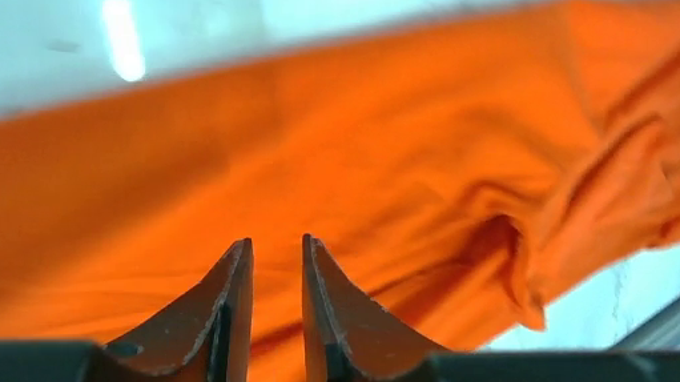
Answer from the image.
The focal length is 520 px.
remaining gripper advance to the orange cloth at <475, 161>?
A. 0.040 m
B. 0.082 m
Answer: B
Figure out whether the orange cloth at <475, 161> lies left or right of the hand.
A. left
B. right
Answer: B
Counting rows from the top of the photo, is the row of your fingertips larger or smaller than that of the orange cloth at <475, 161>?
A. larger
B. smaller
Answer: A
